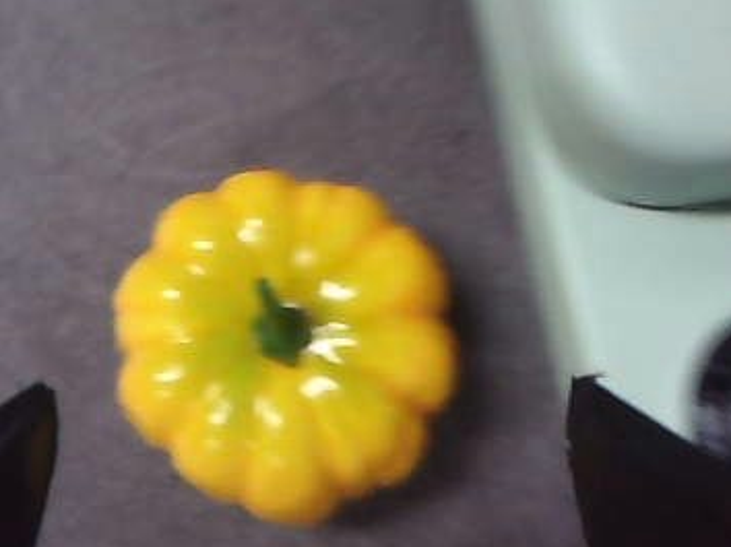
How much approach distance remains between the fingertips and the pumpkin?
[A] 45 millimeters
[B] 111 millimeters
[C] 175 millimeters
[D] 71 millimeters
D
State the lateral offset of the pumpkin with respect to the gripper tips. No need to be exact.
left by 6 millimeters
